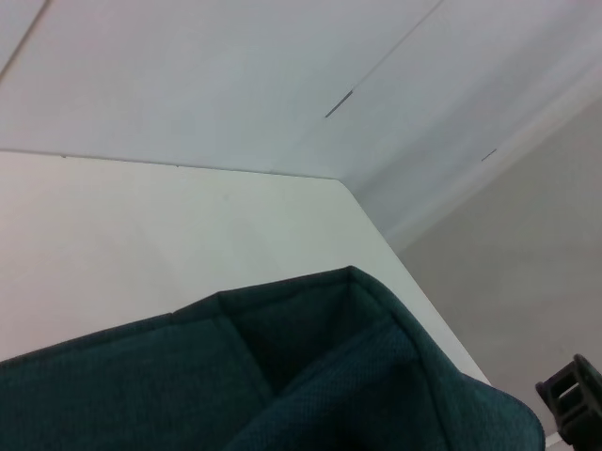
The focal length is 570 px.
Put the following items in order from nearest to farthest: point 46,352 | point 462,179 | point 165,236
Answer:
point 46,352, point 165,236, point 462,179

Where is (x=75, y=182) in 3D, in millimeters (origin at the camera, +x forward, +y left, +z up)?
(460, 175, 37)

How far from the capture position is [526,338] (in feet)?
4.946

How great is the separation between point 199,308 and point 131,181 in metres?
0.142

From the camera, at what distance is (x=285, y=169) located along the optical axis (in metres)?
0.745

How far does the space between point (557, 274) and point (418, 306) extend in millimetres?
856

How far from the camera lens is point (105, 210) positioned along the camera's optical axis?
1.530 ft

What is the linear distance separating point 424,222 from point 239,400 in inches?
47.99

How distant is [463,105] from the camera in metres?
0.919

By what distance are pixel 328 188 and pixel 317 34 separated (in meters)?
0.348

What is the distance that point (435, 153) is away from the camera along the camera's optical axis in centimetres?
105.9

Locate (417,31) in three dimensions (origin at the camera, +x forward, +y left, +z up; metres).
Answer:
(0.625, -0.132, 0.214)

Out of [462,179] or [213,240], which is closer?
[213,240]

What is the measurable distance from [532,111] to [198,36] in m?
0.957

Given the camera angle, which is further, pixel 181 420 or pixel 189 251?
pixel 189 251

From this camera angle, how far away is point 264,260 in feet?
1.941

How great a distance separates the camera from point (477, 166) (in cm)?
135.2

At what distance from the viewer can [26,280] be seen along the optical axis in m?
0.370

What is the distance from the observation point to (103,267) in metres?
0.425

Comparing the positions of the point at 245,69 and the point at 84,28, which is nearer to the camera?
the point at 84,28

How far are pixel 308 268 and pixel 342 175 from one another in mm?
271

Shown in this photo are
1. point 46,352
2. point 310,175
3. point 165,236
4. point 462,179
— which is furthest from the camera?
point 462,179

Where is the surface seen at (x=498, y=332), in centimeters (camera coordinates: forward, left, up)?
(154.2, -54.1, -27.8)
